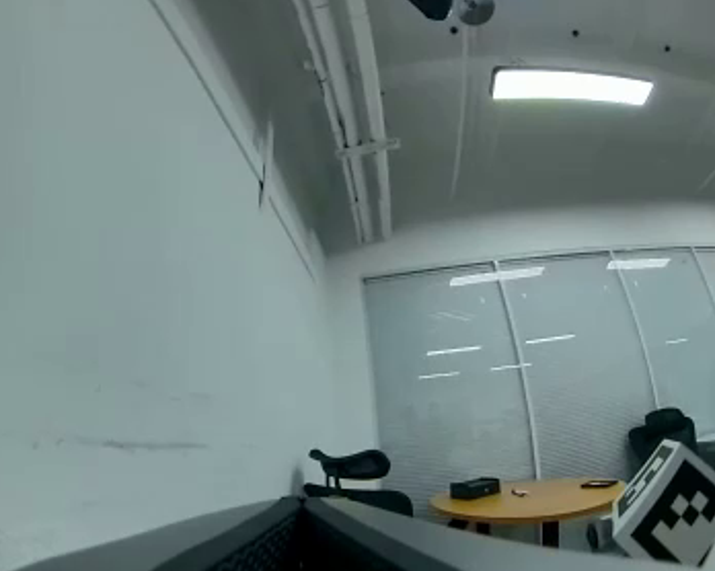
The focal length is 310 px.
The range from the camera to the spot at [520, 118] is 2.84 meters.
The extra depth of the spot at [290, 214] over the spot at [46, 163] is 1.43 meters.
When the spot at [144, 113] and the spot at [85, 389] are compared by distance to the camera, the closer is the spot at [85, 389].
Of the spot at [309, 475] and the spot at [352, 202], the one in front from the camera's view is the spot at [309, 475].
Measured in 3D, the distance from the spot at [309, 475] to the spot at [46, 163] is 1.42 meters.
